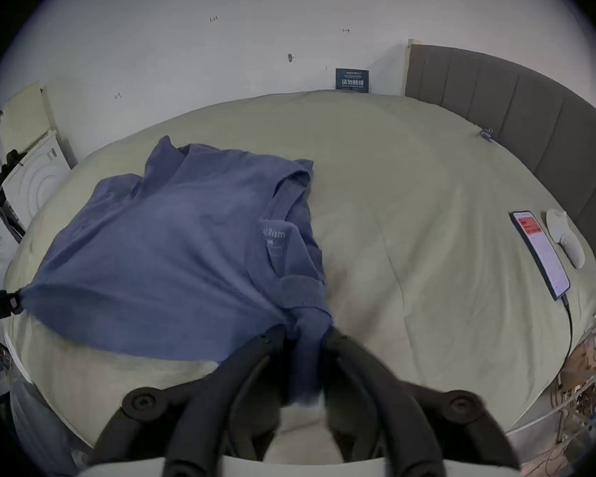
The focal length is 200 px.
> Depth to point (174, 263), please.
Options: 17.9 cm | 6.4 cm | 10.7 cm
17.9 cm
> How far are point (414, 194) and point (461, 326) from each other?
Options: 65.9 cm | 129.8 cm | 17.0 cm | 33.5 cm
17.0 cm
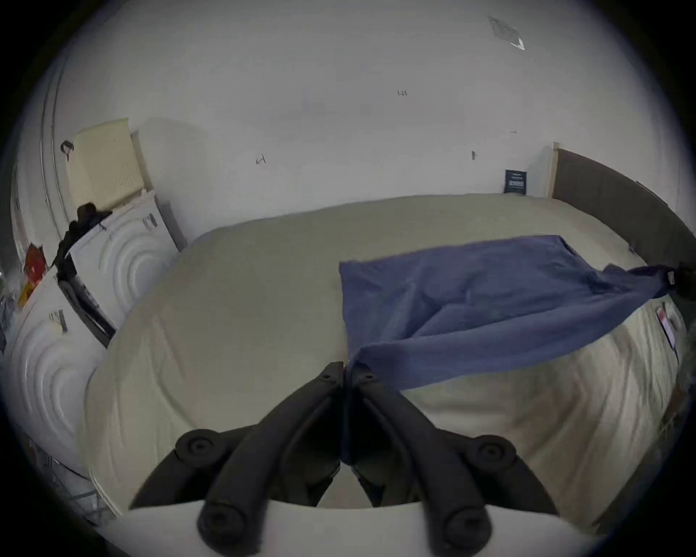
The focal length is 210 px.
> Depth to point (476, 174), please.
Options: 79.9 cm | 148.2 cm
79.9 cm
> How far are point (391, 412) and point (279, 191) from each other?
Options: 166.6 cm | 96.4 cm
96.4 cm
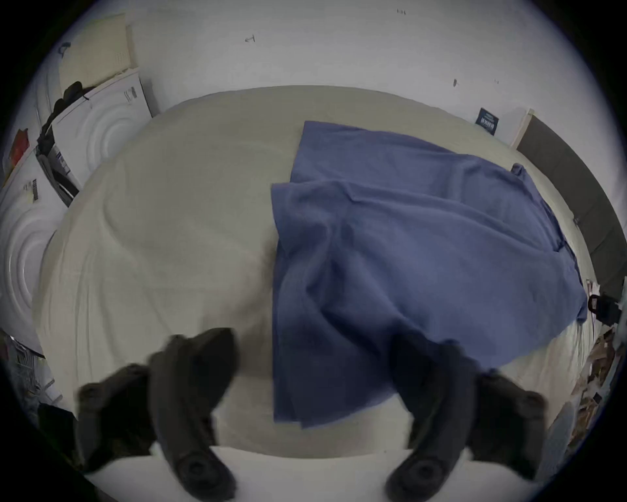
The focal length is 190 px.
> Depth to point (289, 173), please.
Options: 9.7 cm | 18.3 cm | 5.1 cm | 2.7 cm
18.3 cm
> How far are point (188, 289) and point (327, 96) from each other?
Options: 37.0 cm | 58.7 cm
58.7 cm
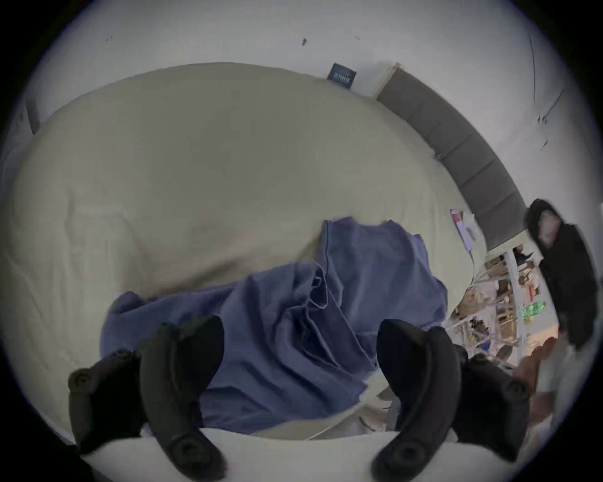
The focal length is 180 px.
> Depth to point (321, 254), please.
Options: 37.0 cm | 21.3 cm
21.3 cm
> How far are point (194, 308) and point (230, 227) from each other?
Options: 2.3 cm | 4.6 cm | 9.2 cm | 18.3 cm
9.2 cm
